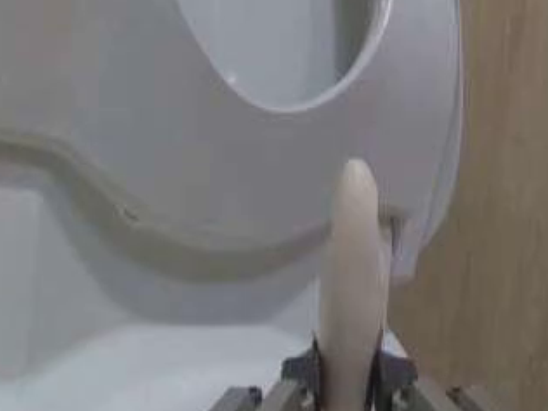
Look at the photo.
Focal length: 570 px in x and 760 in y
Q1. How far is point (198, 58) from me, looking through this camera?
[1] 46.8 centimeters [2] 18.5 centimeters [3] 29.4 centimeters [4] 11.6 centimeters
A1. [3] 29.4 centimeters

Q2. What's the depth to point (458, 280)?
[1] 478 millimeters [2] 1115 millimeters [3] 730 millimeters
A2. [3] 730 millimeters

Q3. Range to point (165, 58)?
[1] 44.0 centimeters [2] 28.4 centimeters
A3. [2] 28.4 centimeters

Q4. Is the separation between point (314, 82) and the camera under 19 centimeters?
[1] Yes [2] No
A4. [2] No

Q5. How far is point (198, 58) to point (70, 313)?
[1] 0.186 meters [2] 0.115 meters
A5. [2] 0.115 meters

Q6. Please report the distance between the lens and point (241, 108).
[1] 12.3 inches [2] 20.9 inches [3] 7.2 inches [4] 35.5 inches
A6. [1] 12.3 inches

